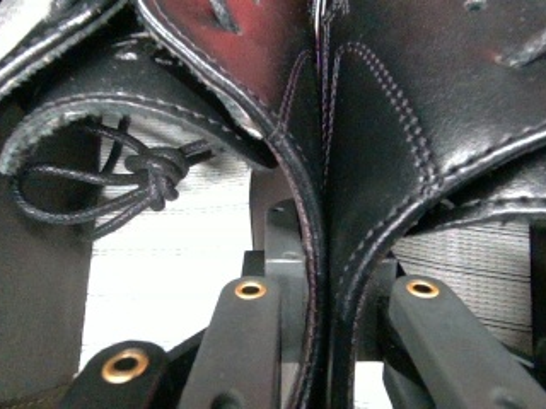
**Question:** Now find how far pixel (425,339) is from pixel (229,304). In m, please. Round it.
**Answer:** About 0.03 m.

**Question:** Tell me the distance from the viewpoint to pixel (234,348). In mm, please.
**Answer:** About 58 mm from the camera.

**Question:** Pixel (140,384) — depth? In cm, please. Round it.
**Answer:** That's 5 cm.

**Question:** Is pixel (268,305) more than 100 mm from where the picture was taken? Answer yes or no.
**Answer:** No.

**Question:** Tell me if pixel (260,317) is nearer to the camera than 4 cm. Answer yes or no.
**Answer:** No.

